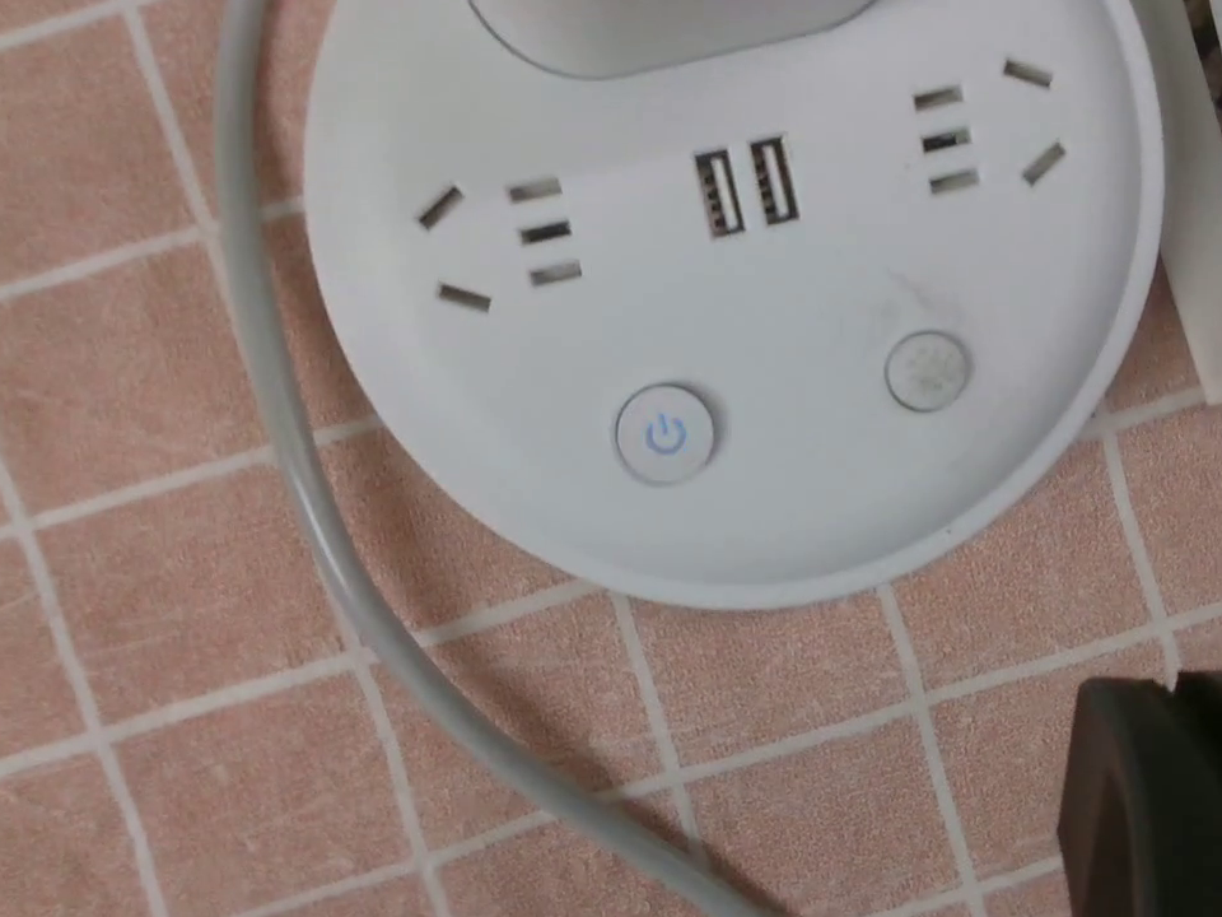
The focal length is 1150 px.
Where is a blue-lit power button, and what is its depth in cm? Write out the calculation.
Location: (665, 434)
Opposite edges: (665, 385), (665, 484)
Apparent size = 484 - 385 = 99 px
Actual size ≈ 1.5 cm
Depth = focal length * actual size / apparent size = 1150 * 1.5 / 99 = 17.4 cm
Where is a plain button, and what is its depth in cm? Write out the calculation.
Location: (929, 372)
Opposite edges: (885, 371), (970, 371)
Apparent size = 970 - 885 = 85 px
Actual size ≈ 1.4 cm
Depth = focal length * actual size / apparent size = 1150 * 1.4 / 85 = 18.9 cm
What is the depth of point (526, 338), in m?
0.177
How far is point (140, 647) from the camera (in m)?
0.209
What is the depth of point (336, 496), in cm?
20.6
